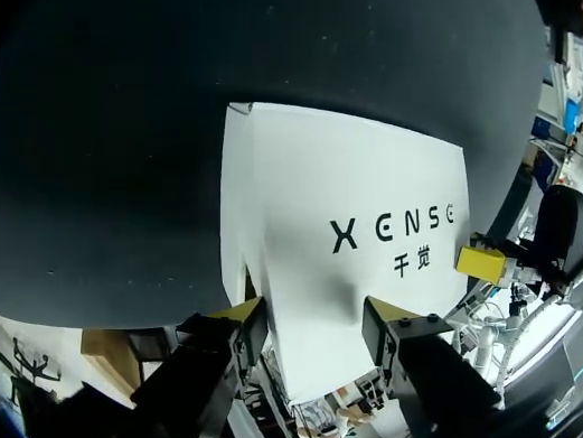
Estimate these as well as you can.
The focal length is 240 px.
* **depth reading for the point at (251, 323):** 9.5 centimeters
* **the point at (448, 354) depth value:** 5.6 centimeters
* **the point at (386, 136) camera distance:** 13.9 centimeters
